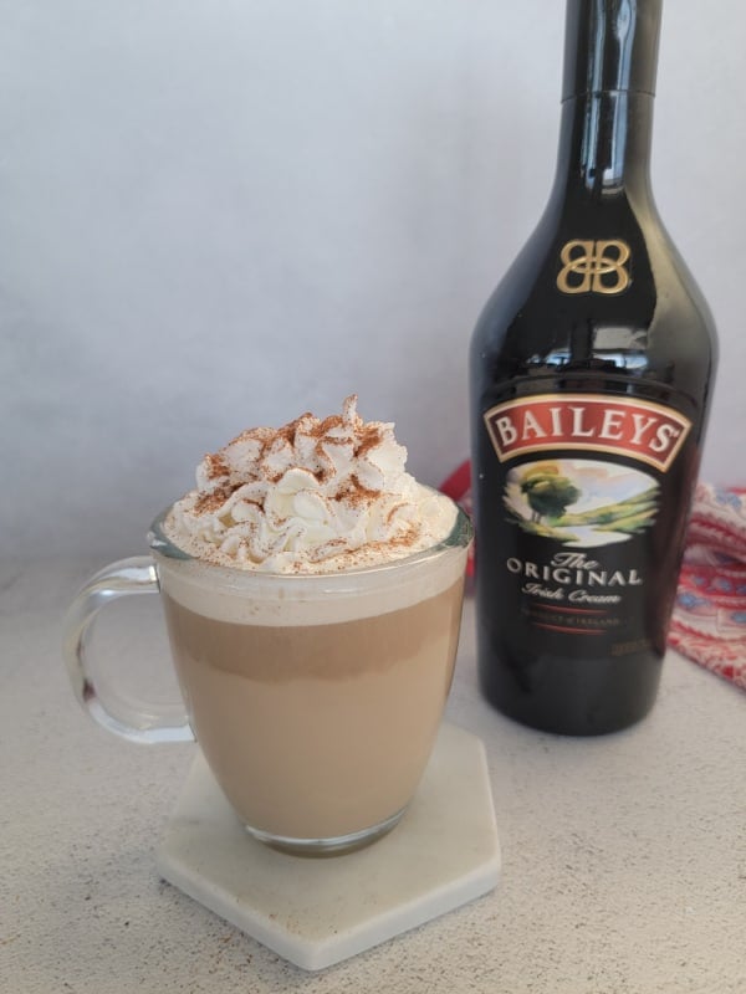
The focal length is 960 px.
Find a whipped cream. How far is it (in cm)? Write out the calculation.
Position in the image: (308, 500)
Endpoints: (172, 510), (443, 495)
Span in pixels = √((443 − 172)² + (510 − 495)²) = 271 px
Actual span ≈ 8.0 cm
Distance from the camera = focal length × actual span ÷ span in pixels = 960 × 8.0 ÷ 271 = 28.3 cm
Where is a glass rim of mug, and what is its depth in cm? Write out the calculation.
Position in the image: (392, 564)
Endpoints: (151, 549), (469, 544)
Span in pixels = √((469 − 151)² + (549 − 544)²) = 318 px
Actual span ≈ 9.4 cm
Distance from the camera = focal length × actual span ÷ span in pixels = 960 × 9.4 ÷ 318 = 28.4 cm
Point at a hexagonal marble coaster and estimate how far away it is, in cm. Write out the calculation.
Position in the image: (341, 882)
Endpoints: (164, 877), (497, 840)
Span in pixels = √((497 − 164)² + (877 − 840)²) = 335 px
Actual span ≈ 9.9 cm
Distance from the camera = focal length × actual span ÷ span in pixels = 960 × 9.9 ÷ 335 = 28.4 cm
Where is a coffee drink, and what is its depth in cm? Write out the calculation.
Position in the image: (300, 628)
Endpoints: (289, 848), (311, 415)
Span in pixels = √((311 − 289)² + (848 − 415)²) = 434 px
Actual span ≈ 12.7 cm
Distance from the camera = focal length × actual span ÷ span in pixels = 960 × 12.7 ÷ 434 = 28.1 cm
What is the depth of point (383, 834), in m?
0.301
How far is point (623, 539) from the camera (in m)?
0.340
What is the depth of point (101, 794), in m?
0.331
